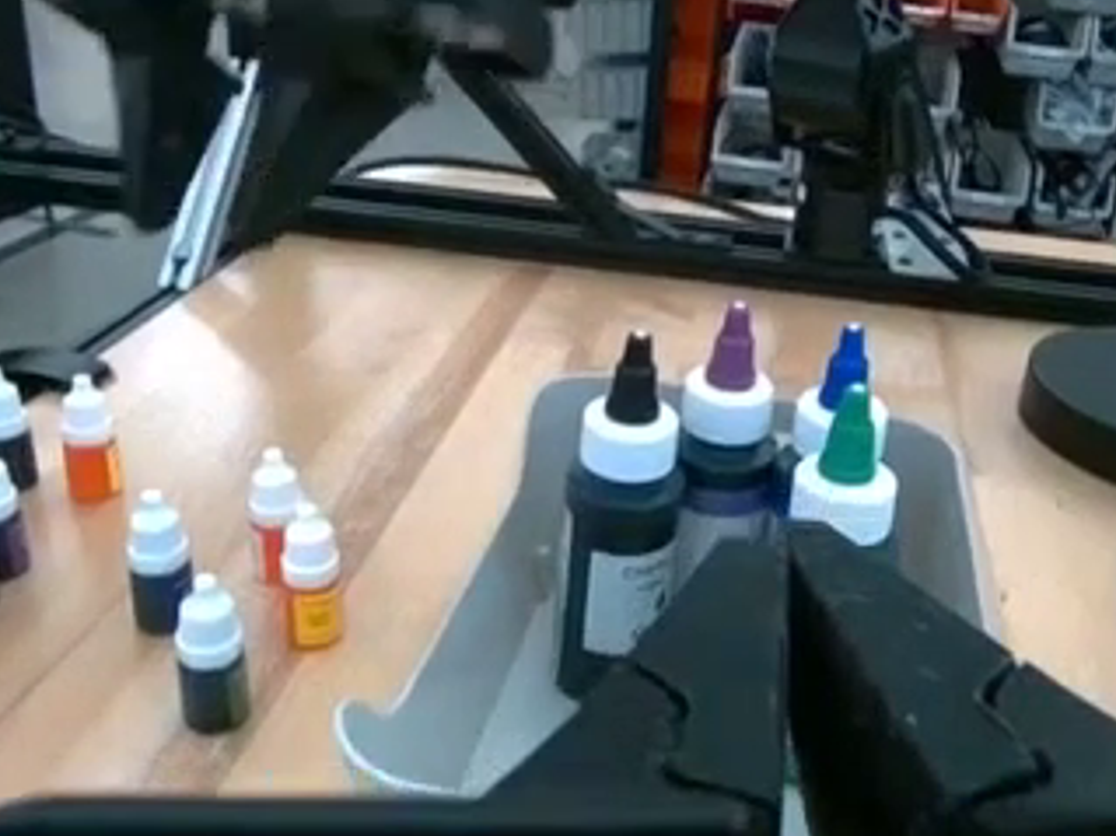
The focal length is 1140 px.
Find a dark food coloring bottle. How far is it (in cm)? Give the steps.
Location: (620, 491)
Opposite edges: (569, 513), (678, 519)
Size in the image = √((678 - 569)² + (519 - 513)²) = 109 px
Actual size ≈ 3.1 cm
Distance = focal length · actual size / size in the image = 1140 · 3.1 / 109 = 32.4 cm
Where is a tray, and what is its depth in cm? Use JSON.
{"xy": [481, 708], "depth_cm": 32.9}
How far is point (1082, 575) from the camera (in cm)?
44.8
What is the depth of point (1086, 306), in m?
0.690
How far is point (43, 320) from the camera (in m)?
2.501
